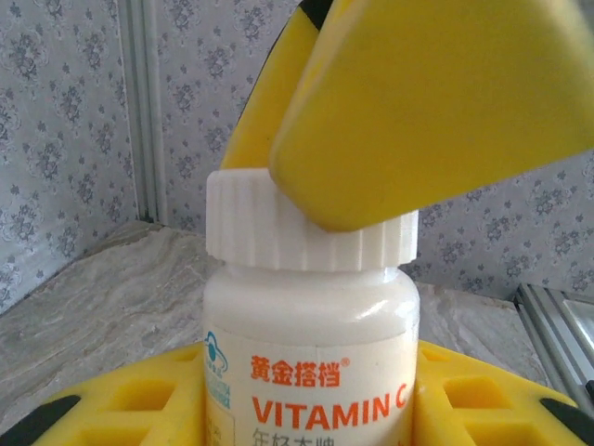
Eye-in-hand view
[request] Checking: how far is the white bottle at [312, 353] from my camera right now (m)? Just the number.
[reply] 0.059
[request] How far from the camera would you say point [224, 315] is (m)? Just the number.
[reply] 0.064
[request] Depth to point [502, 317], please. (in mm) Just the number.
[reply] 580
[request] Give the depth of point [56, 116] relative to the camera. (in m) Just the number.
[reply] 0.485
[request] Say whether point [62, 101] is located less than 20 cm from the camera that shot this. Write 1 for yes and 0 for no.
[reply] 0
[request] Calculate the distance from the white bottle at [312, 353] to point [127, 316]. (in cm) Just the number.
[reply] 49.5
